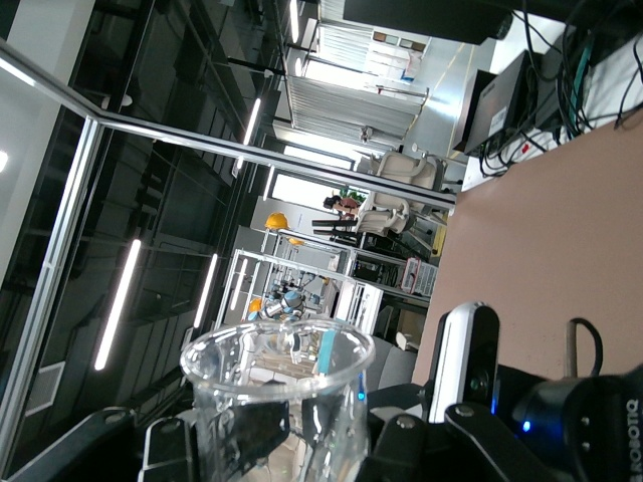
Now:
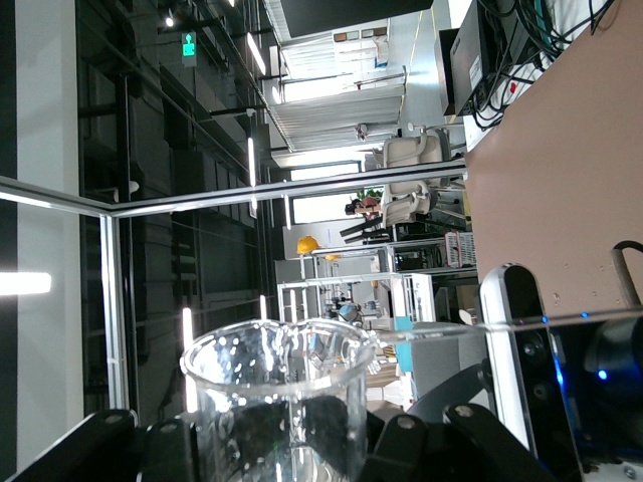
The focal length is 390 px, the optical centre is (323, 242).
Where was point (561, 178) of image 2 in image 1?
[538, 245]
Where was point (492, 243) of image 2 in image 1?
[453, 282]
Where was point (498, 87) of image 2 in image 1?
[512, 143]
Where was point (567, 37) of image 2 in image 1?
[590, 122]
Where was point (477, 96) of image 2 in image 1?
[490, 144]
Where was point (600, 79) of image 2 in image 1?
[605, 171]
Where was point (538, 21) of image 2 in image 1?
[571, 97]
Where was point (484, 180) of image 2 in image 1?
[467, 222]
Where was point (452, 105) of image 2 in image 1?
[464, 143]
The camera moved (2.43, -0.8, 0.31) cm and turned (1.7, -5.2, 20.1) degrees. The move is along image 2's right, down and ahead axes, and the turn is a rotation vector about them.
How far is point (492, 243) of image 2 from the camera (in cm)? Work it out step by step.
Match in image 1: (453, 282)
Lens distortion: small
Without the rotation = (453, 282) rotated by (-1.7, 5.2, -20.1) degrees = (501, 240)
Parallax in x = 501 - 492 = 9 px, too small to triangulate
Estimated depth ≈ 100.7 cm
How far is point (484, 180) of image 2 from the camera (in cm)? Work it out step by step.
Match in image 1: (467, 222)
Lens distortion: small
Without the rotation = (467, 222) rotated by (-1.7, 5.2, -20.1) degrees = (493, 177)
Parallax in x = 493 - 484 = 9 px, too small to triangulate
Estimated depth ≈ 101.9 cm
